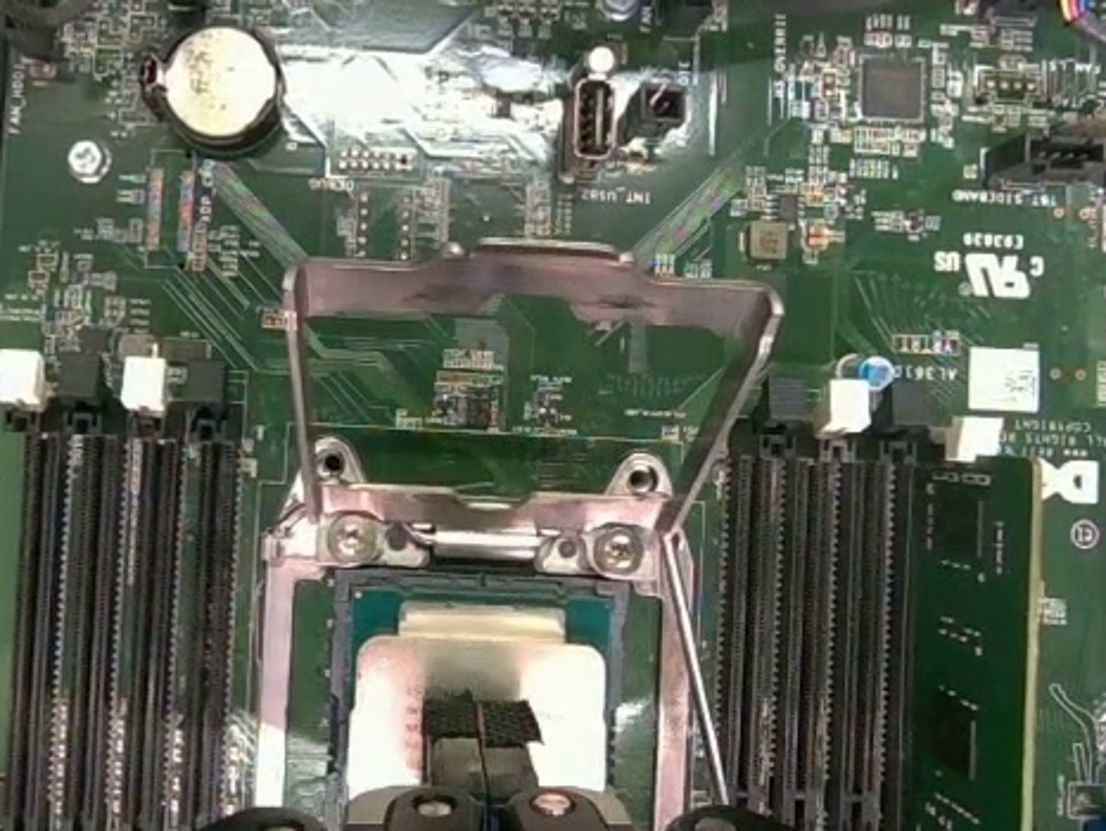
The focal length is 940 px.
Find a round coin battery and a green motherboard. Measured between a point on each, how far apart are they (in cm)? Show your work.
Round coin battery: pixel (214, 86), depth ≈ 16.6 cm
Green motherboard: pixel (376, 157), depth ≈ 17.2 cm
Gap in the image plane ≈ 3.1 cm
Depth gap = 17.2 - 16.6 = 0.6 cm
Total distance = √(gap in the image plane² + depth gap²) = √(3.1² + 0.6²) = 3.2 cm
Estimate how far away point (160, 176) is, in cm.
17.1
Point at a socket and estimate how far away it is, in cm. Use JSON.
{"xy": [300, 675], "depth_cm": 16.6}
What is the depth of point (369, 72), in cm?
17.3
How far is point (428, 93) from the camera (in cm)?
17.3
